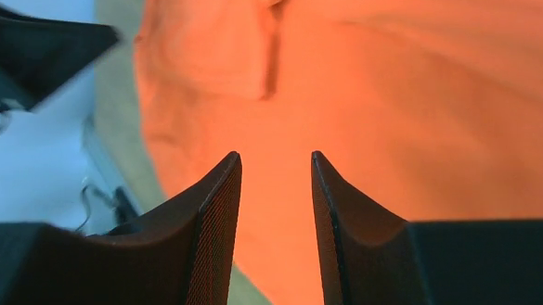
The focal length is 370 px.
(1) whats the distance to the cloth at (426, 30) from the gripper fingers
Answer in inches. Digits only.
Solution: 3.9
